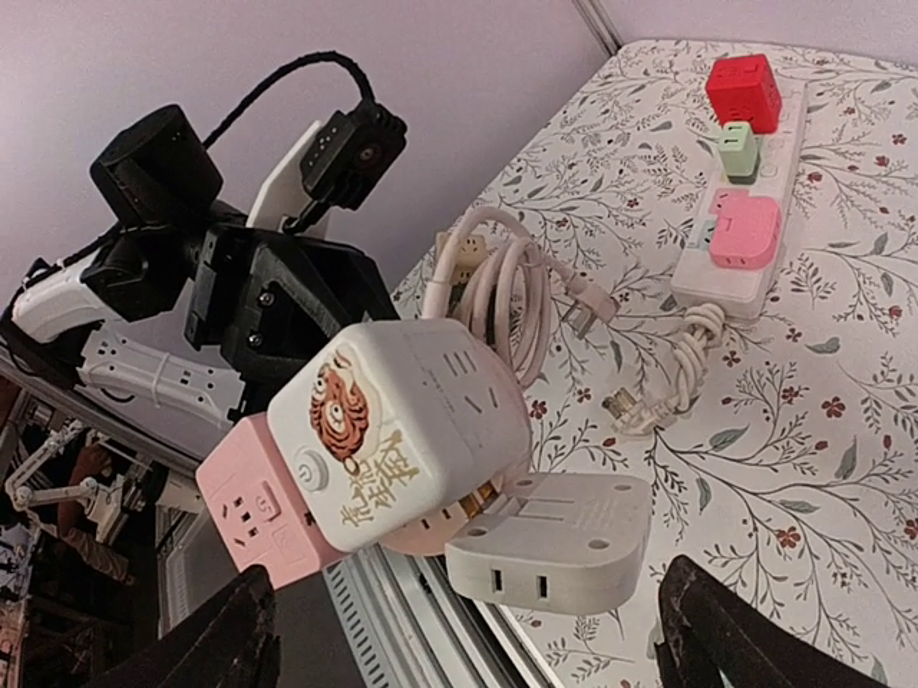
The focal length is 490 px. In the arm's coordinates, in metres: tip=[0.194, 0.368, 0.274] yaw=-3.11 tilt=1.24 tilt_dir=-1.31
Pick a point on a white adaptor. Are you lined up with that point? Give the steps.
White adaptor: at (560, 545)
Going straight down, the gripper lands at: (535, 612)
Offset right in the image ~ 0.009 m
Offset up in the image ~ 0.017 m
Image right, in the arm's axes = (cos(yaw), sin(yaw)) = (cos(-3.11), sin(-3.11)) = (-1.000, -0.032)
Image up, in the arm's axes = (-sin(yaw), cos(yaw)) = (0.032, -1.000)
Move = offset right * image right + offset up * image up = 0.009 * (-1.000, -0.032) + 0.017 * (0.032, -1.000) = (-0.008, -0.017) m
Goal = tip + move = (0.194, 0.368) + (-0.008, -0.017) = (0.186, 0.351) m
Length of the move = sqrt((-0.008)**2 + (-0.017)**2) = 0.019 m
Lined up (within 0.02 m)? 0.019 < 0.02, so yes
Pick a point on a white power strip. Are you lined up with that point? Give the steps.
White power strip: at (699, 283)
Going straight down, the gripper lands at: (535, 612)
Offset right in the image ~ 0.085 m
Offset up in the image ~ 0.252 m
Image right, in the arm's axes = (cos(yaw), sin(yaw)) = (cos(-3.11), sin(-3.11)) = (-1.000, -0.032)
Image up, in the arm's axes = (-sin(yaw), cos(yaw)) = (0.032, -1.000)
Move = offset right * image right + offset up * image up = 0.085 * (-1.000, -0.032) + 0.252 * (0.032, -1.000) = (-0.077, -0.255) m
Goal = tip + move = (0.194, 0.368) + (-0.077, -0.255) = (0.117, 0.113) m
Length of the move = sqrt((-0.077)**2 + (-0.255)**2) = 0.266 m
Lined up (within 0.02 m)? 0.266 >= 0.02, so no
